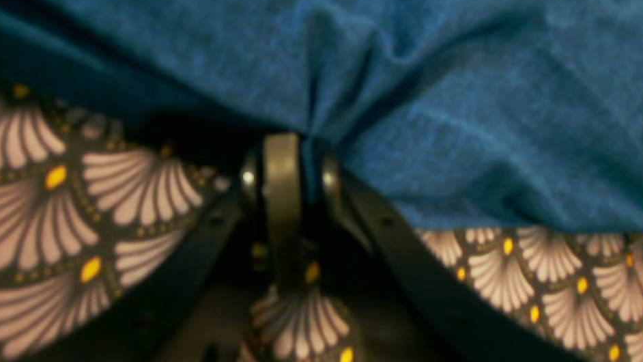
how far past the spot at pixel <460, 184> is the spot at pixel <637, 159>, depth-wise
Answer in inches. 1.3 inches
Based on this photo, what's the distance between the spot at pixel <637, 159> and the spot at pixel <514, 300>? Answer in inches. 3.2 inches
How far from the camera would you say the spot at pixel <514, 300> is? Answer in inches. 5.7 inches
What depth would a depth sensor at the camera report for the spot at pixel <283, 205>? Answer in inches. 3.8 inches
Between the spot at pixel <283, 205> and the spot at pixel <460, 184>, how far is it? Answer in inches. 2.5 inches
How far off is the spot at pixel <190, 199> from whoever took this picture? Answer in inches. 4.2 inches
Camera distance of the spot at pixel <461, 28>? Answer in inches. 5.3 inches
